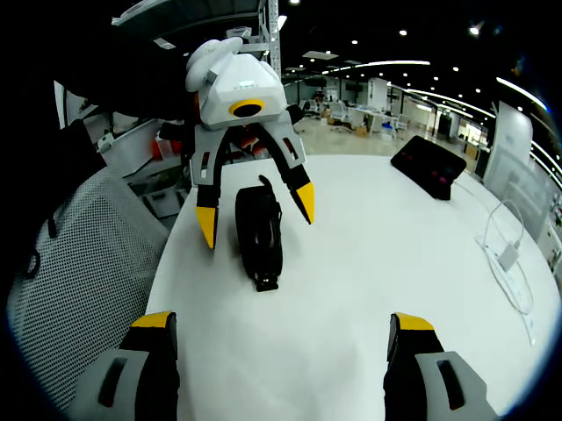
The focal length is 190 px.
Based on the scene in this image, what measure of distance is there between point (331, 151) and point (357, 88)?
3.528 m

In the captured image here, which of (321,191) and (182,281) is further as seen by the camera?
(321,191)

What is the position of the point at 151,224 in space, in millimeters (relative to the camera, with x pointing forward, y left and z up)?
(264, 227, -3)

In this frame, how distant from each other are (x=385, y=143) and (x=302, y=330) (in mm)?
3805

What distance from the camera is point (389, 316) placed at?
0.525 feet

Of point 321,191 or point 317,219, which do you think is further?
point 321,191

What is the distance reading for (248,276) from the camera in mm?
212

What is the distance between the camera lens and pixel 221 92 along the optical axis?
10.2cm

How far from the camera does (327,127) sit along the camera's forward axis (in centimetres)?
361.2

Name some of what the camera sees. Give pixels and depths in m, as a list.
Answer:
- tape measure (261, 232): 0.186 m

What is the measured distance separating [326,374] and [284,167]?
21.2 centimetres

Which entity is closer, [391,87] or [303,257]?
[303,257]

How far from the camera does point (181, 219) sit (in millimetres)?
305

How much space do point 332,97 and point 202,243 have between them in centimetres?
534.2

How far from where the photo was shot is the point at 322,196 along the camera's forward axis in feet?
1.122

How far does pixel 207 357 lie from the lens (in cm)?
13.4

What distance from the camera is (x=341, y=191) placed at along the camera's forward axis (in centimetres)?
35.5

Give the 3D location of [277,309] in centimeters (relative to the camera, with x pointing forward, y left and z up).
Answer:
(18.0, 0.6, -9.1)
